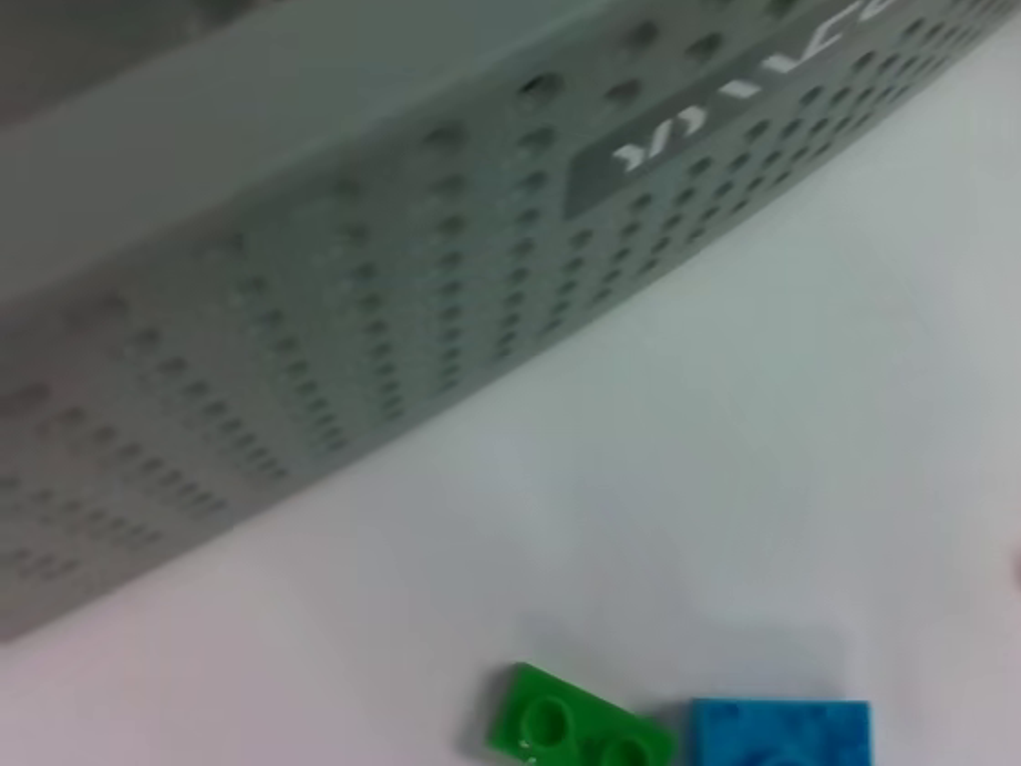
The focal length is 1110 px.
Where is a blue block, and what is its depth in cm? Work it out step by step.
Pixel: (779, 735)
Opposite edges: (686, 732), (870, 732)
Apparent size = 870 - 686 = 184 px
True size ≈ 3.4 cm
Distance from the camera = focal length · true size / apparent size = 1110 · 3.4 / 184 = 20.5 cm
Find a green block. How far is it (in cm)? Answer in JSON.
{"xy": [575, 724], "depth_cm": 19.9}
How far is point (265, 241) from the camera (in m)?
0.094
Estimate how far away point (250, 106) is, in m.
0.084
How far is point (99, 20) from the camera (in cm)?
23.3
